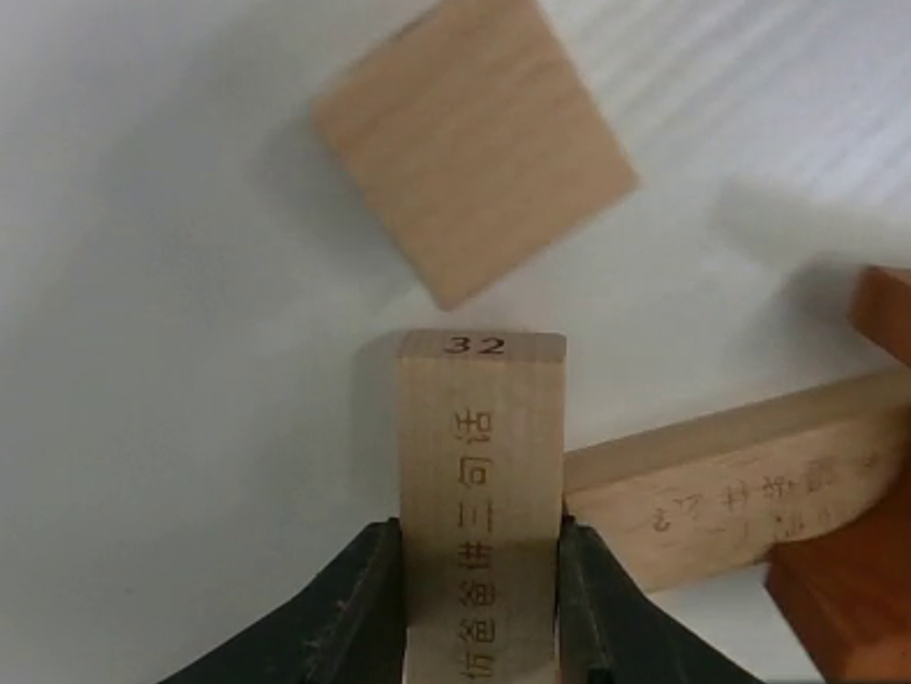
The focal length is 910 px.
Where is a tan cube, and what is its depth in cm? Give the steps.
Location: (479, 151)
Opposite edges: (371, 206), (575, 70)
Size in the image = √((575 − 371)² + (206 − 70)²) = 245 px
Actual size ≈ 3.0 cm
Depth = focal length × actual size ÷ size in the image = 910 × 3.0 ÷ 245 = 11.1 cm
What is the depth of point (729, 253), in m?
0.148
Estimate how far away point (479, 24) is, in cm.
10.8
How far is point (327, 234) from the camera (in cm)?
13.7
